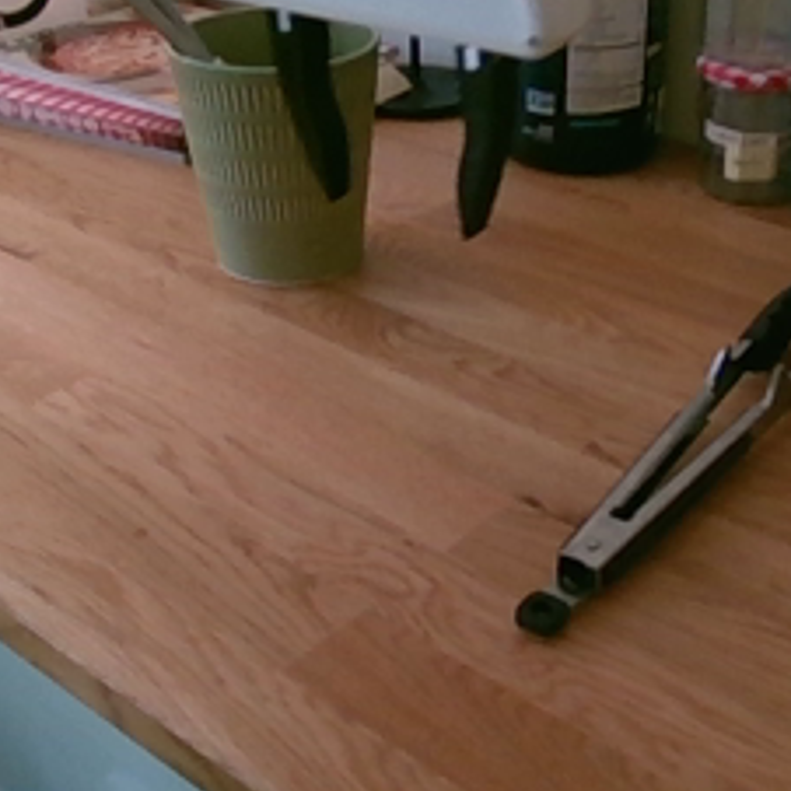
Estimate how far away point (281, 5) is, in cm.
63.6
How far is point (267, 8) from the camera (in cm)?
65.1
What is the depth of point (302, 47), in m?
0.65
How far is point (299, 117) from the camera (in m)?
0.67
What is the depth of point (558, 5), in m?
0.56
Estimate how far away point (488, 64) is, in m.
0.59
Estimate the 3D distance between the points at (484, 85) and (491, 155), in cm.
4.1
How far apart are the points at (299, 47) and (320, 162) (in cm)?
5.8
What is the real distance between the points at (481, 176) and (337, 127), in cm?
9.2
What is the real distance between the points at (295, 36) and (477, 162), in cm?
10.9
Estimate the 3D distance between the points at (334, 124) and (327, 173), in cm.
2.4
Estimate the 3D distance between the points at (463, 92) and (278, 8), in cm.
11.0
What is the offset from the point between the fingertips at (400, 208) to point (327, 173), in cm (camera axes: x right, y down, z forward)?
-3.7, -1.9, 0.9
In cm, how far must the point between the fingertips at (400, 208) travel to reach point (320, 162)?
4.6
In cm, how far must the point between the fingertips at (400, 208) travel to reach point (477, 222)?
4.8
